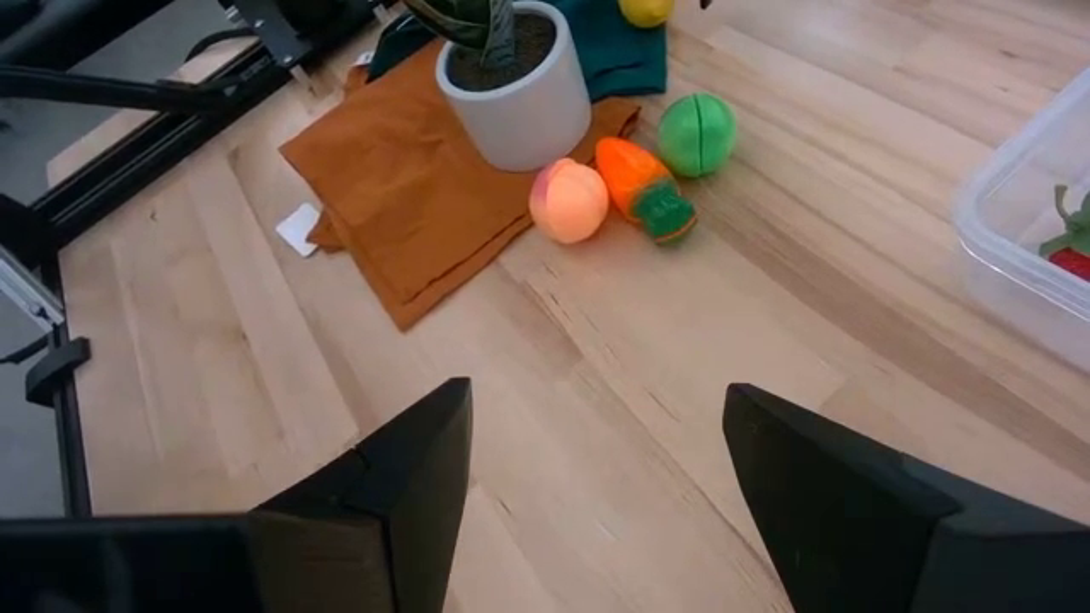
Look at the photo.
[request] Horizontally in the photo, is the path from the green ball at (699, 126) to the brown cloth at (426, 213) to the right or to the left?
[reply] left
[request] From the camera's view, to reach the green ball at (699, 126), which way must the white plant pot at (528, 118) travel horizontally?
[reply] right
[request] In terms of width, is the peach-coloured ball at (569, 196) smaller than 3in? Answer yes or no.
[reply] Yes
